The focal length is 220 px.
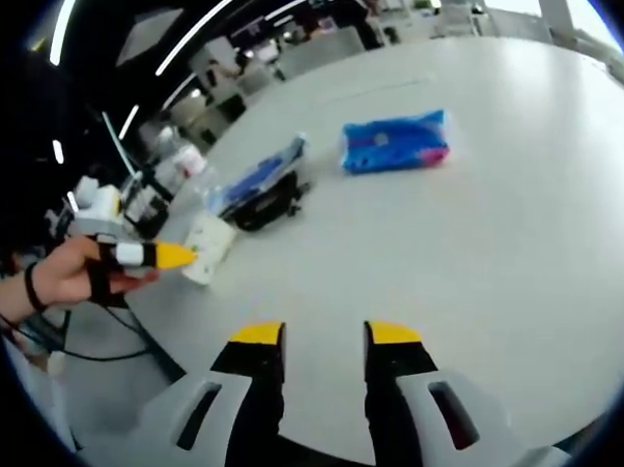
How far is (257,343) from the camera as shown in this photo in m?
0.082

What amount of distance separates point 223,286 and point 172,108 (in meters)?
4.872

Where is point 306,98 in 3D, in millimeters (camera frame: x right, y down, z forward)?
(-18, -385, 546)

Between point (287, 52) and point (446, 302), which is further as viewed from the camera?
point (287, 52)

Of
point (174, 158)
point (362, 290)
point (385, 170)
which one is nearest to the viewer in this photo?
point (362, 290)

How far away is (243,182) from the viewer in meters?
0.348

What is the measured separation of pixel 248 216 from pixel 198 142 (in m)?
4.448

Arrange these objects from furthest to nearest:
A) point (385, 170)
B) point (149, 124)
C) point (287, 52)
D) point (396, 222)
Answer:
point (149, 124), point (287, 52), point (385, 170), point (396, 222)

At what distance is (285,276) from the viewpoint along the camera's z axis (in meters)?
0.212

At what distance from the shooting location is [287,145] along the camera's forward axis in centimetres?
39.0

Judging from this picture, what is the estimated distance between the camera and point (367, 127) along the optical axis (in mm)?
243

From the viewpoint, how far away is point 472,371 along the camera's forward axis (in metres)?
0.091

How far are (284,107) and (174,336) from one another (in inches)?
25.51

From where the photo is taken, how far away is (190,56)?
8.627ft

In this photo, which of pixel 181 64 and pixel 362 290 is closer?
pixel 362 290

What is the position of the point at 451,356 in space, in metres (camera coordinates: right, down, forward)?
(0.089, 0.082, 0.105)

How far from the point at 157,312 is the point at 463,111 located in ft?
1.909

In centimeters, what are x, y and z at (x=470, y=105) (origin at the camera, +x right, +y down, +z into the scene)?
(23.9, -19.2, 22.5)

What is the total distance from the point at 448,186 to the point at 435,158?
37 millimetres

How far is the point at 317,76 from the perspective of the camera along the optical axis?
0.712 metres

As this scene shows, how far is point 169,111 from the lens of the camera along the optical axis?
10.925 ft

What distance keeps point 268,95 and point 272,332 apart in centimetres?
107.0

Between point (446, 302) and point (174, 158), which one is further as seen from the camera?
point (174, 158)
